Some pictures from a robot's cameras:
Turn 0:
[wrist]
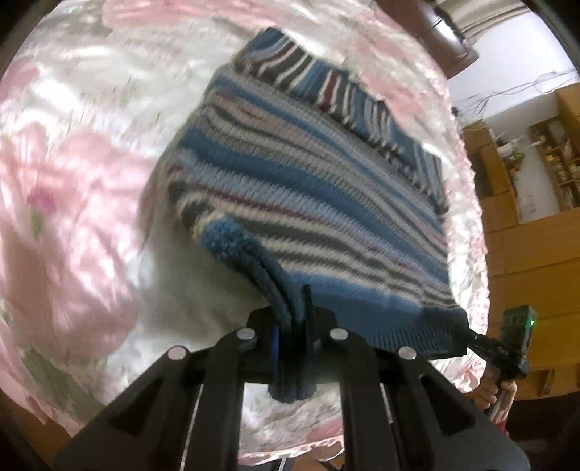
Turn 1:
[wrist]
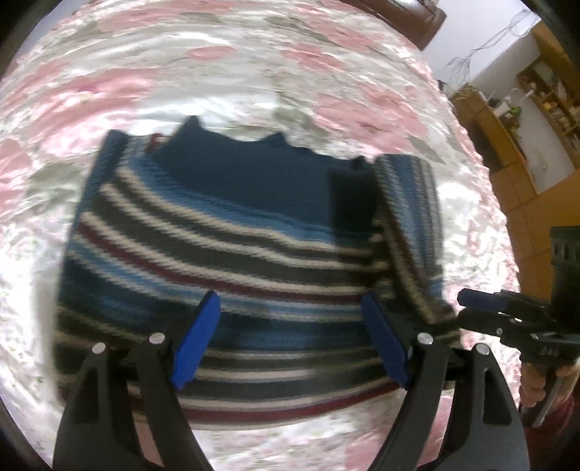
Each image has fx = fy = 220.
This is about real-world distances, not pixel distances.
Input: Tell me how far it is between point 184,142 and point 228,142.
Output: Around 4.8 cm, point to point.
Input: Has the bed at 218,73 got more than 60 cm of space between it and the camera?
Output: no
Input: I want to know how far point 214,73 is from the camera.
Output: About 24.5 cm from the camera.
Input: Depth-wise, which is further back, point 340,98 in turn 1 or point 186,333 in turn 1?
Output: It would be point 340,98 in turn 1.
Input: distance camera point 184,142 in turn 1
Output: Approximately 17.9 cm.
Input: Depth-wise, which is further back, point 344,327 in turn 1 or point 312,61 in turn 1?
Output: Point 312,61 in turn 1.
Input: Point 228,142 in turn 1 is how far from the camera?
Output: Depth: 21.1 cm.
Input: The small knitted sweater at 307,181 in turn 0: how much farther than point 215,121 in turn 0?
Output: The small knitted sweater at 307,181 in turn 0 is 4.5 cm farther back.
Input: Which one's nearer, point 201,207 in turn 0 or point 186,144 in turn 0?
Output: Point 201,207 in turn 0 is closest.
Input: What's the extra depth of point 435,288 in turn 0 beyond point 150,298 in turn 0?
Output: Approximately 21.9 cm.
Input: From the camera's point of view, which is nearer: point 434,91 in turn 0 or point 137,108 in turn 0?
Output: Point 137,108 in turn 0 is nearer the lens.
